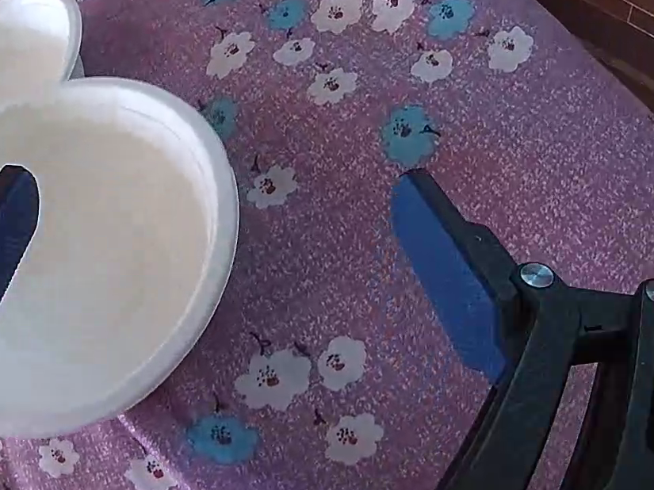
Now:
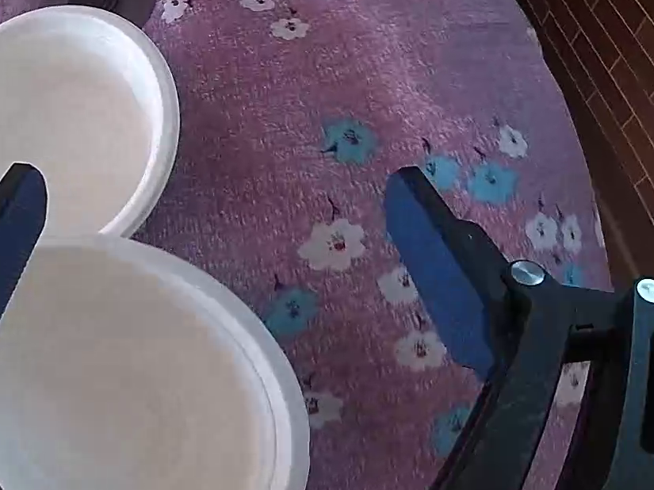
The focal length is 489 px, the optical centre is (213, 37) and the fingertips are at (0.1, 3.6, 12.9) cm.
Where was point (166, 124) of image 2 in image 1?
[75, 20]
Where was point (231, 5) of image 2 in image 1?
out of view
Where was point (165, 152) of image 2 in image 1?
[74, 32]
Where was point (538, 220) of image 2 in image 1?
out of view
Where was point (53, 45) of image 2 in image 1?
out of view
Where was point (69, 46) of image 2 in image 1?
[7, 24]
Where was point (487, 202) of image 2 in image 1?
out of view
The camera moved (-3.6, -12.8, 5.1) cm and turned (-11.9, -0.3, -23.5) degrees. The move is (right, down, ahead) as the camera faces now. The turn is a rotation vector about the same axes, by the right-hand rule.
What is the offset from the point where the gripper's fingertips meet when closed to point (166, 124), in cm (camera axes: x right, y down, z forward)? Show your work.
In image 1: (75, 20)
Lens distortion: small
With the camera's turn undone = (75, 20) rotated by (11.9, 0.3, 23.5) degrees = (112, -137)
Parallax in y = -137 − 124 = -261 px
Pixels from centre = -137 − 37 = -174 px
Depth = (focal length × move down − pixels from centre × move ahead) ÷ parallax = (489 × (-12.8) − (-174) × 5.1) ÷ (-261) = (-6259.2 − (-887.4)) ÷ (-261) = -5371.8 ÷ (-261) = 20.6 cm
Right of the camera = (x − centre x) × depth ÷ focal length = (166 − 213) × 20.6 ÷ 489 = -2.0 cm
Down from the camera = (y − centre y) × depth ÷ focal length = (124 − 37) × 20.6 ÷ 489 = 3.7 cm
From the fingertips = (right, down, depth) − fingertips = (-2.0, 3.7, 20.6) − (0.1, 3.6, 12.9) = (-2.1, 0.1, 7.7) cm
Would the fingertips close on that exact spot? no
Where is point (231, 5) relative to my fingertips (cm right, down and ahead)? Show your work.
In image 1: out of view, so can't triangulate
Estimated depth ≈ 28.8 cm
Right of the camera = (x − centre x) × depth ÷ focal length = (231 − 213) × 28.8 ÷ 489 = 1.1 cm
Down from the camera = (y − centre y) × depth ÷ focal length = (5 − 37) × 28.8 ÷ 489 = -1.9 cm
From the fingertips = (right, down, depth) − fingertips = (1.1, -1.9, 28.8) − (0.1, 3.6, 12.9) = (1.0, -5.5, 15.9) cm
Would the fingertips close on that exact spot? no
